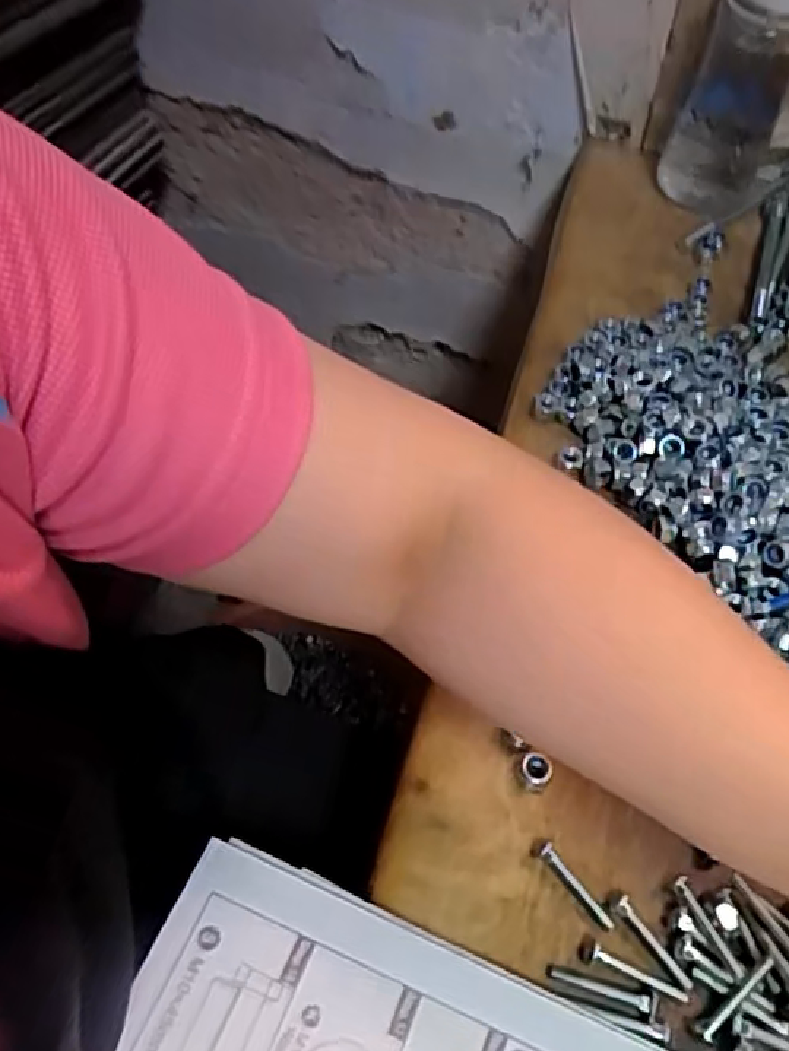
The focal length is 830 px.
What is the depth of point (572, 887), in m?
0.356
